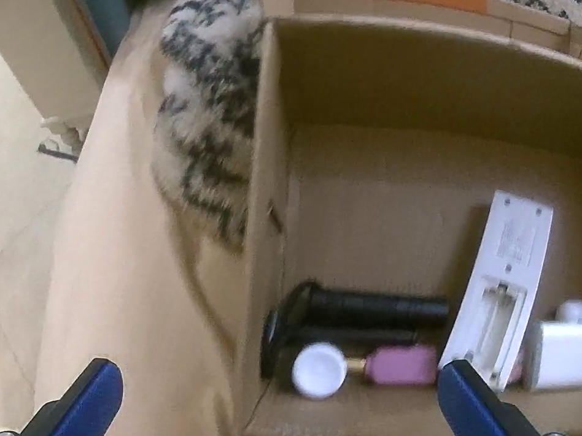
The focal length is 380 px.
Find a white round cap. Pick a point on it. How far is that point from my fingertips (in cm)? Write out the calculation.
Where the fingertips would meet: pixel (279, 348), depth ≈ 13.1 cm
White round cap: pixel (320, 368), depth ≈ 18.6 cm
Forward = object depth − fingertip depth = 18.6 − 13.1 = 5.5 cm
Right of the fingertips ≈ 2.1 cm
Down from the fingertips ≈ 2.6 cm
Total distance = √(forward² + right² + down²) = √(5.5² + 2.1² + 2.6²) = 6.4 cm
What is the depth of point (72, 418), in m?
0.08
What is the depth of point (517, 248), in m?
0.20
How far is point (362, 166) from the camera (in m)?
0.25
